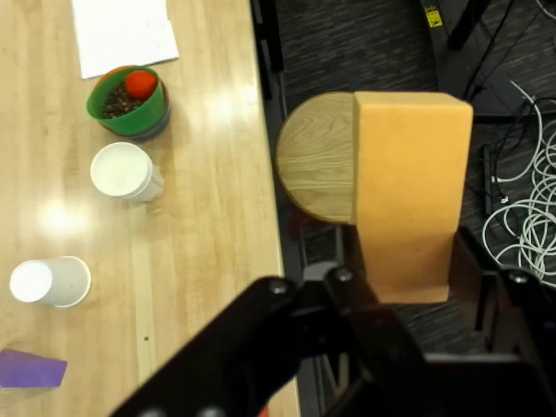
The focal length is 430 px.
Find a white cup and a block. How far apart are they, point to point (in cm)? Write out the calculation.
White cup: at (125, 173), depth ≈ 63.7 cm
Block: at (25, 370), depth ≈ 63.9 cm
Offset in the image plane ≈ 32.5 cm
Depth offset = 63.9 - 63.7 = 0.2 cm
Distance = √(offset in the image plane² + depth offset²) = √(32.5² + 0.2²) = 32.5 cm
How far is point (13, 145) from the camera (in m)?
0.759
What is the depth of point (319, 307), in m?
0.117
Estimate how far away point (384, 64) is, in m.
2.007
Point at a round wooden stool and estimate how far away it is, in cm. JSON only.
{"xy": [316, 142], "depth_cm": 111.6}
